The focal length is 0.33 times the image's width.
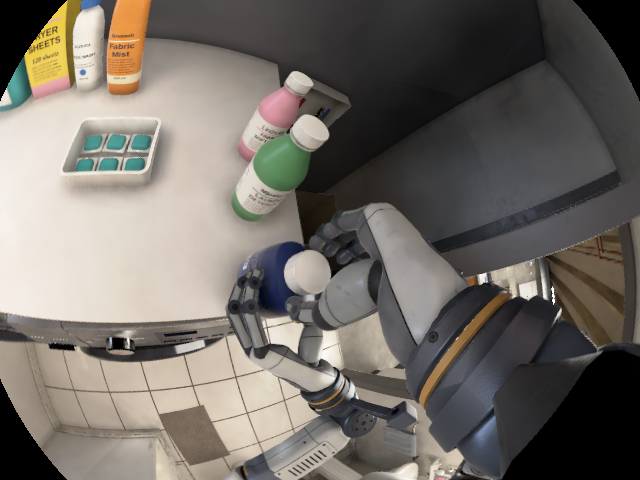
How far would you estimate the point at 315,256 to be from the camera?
192 mm

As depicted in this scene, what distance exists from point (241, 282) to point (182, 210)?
0.561 feet

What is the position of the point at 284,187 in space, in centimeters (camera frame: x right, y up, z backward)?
(-4.4, 6.4, -25.0)

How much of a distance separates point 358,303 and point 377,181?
49.93 inches

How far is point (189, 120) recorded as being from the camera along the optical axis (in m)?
0.31

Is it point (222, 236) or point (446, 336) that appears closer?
point (446, 336)

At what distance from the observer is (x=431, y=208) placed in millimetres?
979

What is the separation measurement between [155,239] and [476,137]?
1.22 metres

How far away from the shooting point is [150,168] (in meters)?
0.24

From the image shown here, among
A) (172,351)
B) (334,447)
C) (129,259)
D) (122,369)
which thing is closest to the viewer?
(334,447)

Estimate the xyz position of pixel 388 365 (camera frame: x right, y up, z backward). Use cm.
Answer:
(77.0, -141.0, -198.6)

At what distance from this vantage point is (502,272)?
3.64m

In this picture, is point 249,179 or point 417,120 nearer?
point 249,179

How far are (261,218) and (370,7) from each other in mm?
708

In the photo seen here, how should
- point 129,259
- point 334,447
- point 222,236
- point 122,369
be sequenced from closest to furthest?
point 334,447 → point 129,259 → point 222,236 → point 122,369

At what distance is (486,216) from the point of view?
747 millimetres

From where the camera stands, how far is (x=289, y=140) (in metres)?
0.21

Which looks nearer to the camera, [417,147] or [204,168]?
[204,168]

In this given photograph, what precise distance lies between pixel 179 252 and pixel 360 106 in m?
0.91

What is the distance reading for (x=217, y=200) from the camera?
31.7 centimetres

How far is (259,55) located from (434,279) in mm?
778

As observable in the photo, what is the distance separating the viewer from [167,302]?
229 mm

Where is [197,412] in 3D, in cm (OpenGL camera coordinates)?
(-79.3, -111.7, -86.7)
